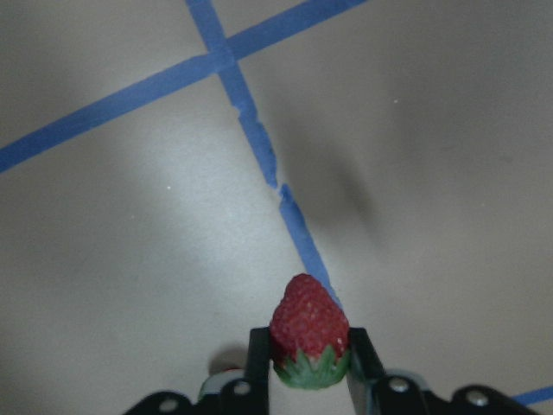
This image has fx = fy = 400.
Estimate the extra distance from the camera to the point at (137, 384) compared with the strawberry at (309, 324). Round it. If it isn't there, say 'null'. About 4 in
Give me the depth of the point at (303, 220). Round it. About 8 in
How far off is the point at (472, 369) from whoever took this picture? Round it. About 9 in
